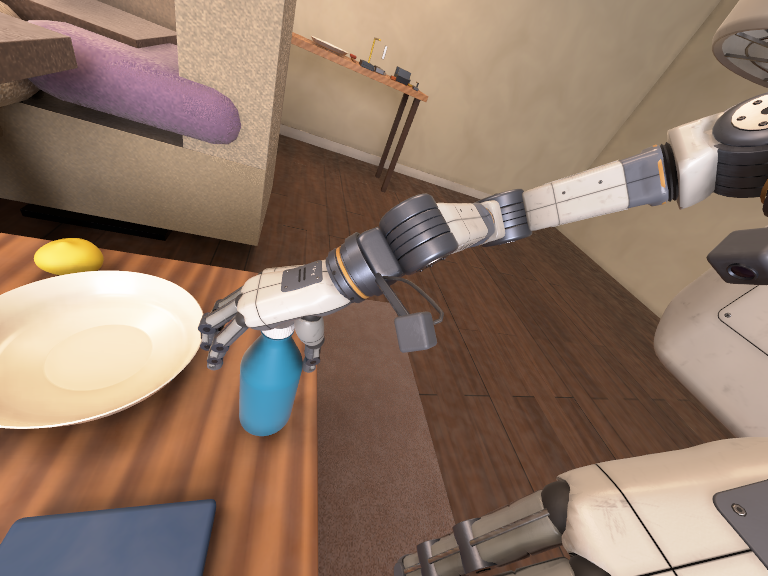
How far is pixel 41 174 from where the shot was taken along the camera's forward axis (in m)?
0.918

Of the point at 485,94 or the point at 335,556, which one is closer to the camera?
the point at 335,556

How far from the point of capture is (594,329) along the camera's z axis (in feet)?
6.692

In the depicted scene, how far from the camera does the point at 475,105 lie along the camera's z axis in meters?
2.863

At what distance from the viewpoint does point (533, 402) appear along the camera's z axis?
50.80 inches

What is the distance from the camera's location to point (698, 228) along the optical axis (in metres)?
2.535

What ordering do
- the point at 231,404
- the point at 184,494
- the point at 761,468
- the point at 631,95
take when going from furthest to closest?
the point at 631,95, the point at 231,404, the point at 184,494, the point at 761,468

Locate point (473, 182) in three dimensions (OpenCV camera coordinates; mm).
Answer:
(1058, -1247, 3420)

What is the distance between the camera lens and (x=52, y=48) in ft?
1.999

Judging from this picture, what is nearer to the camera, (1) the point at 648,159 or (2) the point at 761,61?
(1) the point at 648,159

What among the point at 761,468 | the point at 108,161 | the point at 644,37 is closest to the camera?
the point at 761,468

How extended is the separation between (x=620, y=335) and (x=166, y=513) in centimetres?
267.5

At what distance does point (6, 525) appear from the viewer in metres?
0.269

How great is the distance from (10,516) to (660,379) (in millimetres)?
2666

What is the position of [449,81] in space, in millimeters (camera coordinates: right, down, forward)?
(608, -1918, 2688)

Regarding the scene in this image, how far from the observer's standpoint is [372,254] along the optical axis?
0.265 metres

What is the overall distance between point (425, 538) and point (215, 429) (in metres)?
0.682

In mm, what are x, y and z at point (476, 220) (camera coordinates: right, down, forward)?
(112, -82, 350)

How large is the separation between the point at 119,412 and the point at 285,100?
291.3 cm

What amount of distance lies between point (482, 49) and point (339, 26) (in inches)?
49.46

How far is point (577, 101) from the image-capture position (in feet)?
9.859

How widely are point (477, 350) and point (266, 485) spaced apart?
1.220 meters

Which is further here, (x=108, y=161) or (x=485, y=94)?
(x=485, y=94)
